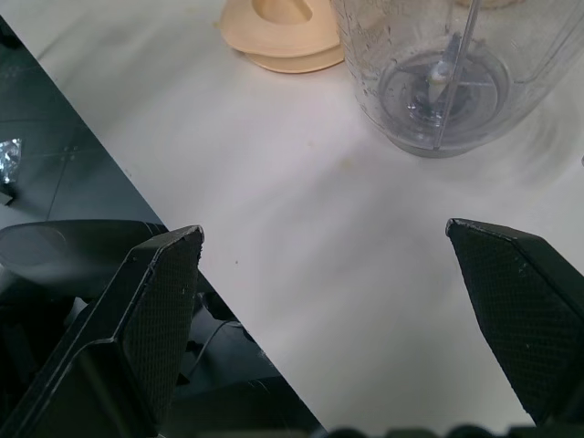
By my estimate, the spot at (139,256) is 7.2cm from the camera.
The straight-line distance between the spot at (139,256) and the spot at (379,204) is 16.3cm.
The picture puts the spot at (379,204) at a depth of 21.1cm.
